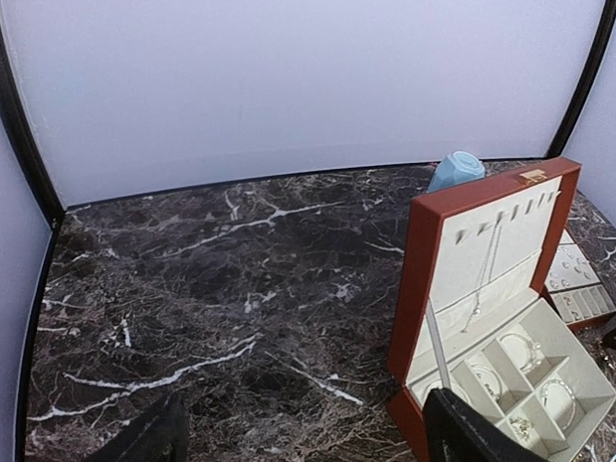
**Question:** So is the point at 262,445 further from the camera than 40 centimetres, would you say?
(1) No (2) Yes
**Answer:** 1

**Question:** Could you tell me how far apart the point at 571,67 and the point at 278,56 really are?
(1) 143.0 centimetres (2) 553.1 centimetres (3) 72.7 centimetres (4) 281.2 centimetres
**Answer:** 3

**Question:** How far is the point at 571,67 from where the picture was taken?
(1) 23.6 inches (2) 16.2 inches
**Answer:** 1

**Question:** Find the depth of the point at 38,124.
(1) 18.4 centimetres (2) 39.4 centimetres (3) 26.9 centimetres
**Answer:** 2

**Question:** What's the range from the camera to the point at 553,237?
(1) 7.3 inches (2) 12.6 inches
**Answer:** 2

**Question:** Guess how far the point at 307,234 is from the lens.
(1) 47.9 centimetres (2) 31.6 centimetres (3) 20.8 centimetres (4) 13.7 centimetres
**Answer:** 1

